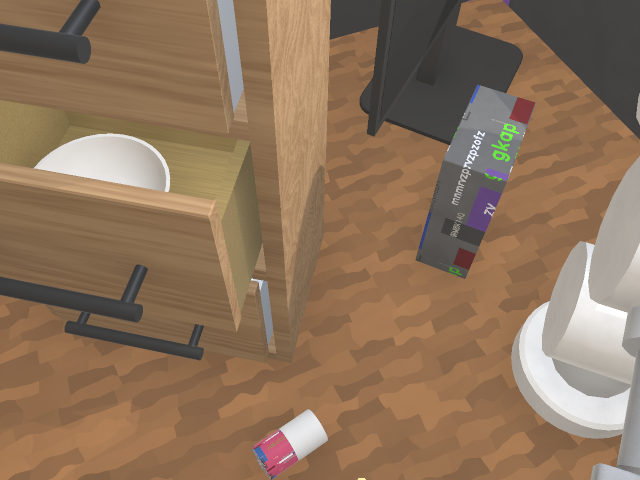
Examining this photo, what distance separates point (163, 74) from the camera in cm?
29.1

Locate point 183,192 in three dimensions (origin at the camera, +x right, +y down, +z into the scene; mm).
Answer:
(-112, -39, 494)

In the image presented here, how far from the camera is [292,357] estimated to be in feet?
1.96

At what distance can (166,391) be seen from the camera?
0.58 meters

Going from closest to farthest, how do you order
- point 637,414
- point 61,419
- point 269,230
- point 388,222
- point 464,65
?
1. point 637,414
2. point 269,230
3. point 61,419
4. point 388,222
5. point 464,65

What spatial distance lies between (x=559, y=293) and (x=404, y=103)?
0.36 m

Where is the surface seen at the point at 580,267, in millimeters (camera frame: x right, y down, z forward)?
(211, 22, 487)

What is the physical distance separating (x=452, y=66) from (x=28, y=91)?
0.63 meters

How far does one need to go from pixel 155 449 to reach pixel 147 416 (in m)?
0.03

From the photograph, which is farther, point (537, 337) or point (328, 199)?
point (328, 199)

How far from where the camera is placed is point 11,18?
0.28 m

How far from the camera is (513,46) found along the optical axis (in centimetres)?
85.6

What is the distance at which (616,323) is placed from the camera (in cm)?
45.6

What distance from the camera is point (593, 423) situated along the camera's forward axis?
53.6 centimetres

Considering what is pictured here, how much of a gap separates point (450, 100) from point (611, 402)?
0.42m

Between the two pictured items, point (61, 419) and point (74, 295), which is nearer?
point (74, 295)

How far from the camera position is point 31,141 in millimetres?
481
